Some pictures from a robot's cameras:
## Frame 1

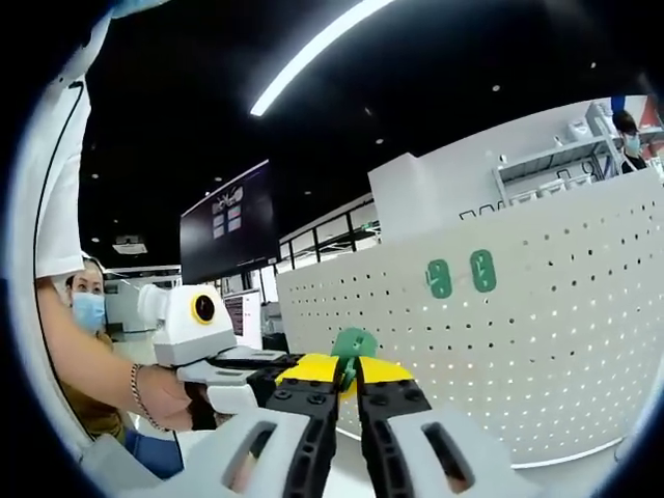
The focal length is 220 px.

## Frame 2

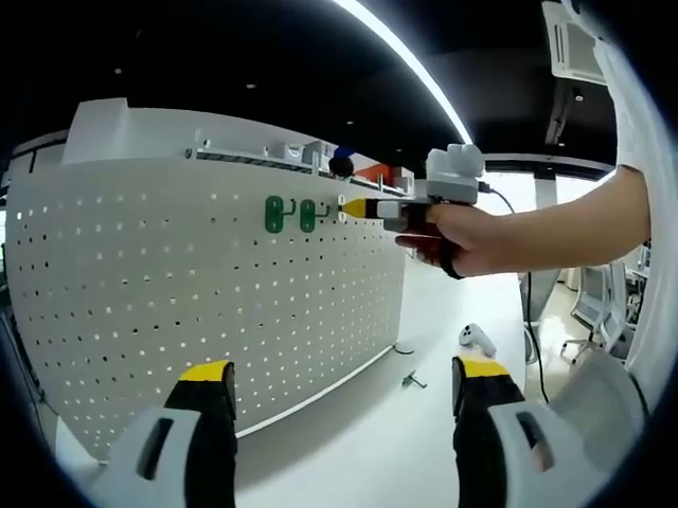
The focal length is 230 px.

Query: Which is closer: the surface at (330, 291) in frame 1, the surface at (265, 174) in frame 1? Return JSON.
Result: {"result": "surface at (330, 291) in frame 1"}
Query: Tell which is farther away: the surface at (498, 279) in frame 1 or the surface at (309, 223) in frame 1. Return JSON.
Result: {"result": "surface at (309, 223) in frame 1"}
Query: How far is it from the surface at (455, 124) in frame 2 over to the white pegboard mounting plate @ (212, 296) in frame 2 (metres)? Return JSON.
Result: {"result_m": 3.44}
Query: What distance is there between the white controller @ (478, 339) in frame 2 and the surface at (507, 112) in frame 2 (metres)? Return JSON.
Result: {"result_m": 3.73}
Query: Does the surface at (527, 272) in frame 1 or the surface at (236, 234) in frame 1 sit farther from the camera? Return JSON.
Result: {"result": "surface at (236, 234) in frame 1"}
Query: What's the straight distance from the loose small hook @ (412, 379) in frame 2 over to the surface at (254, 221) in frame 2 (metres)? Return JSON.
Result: {"result_m": 0.41}
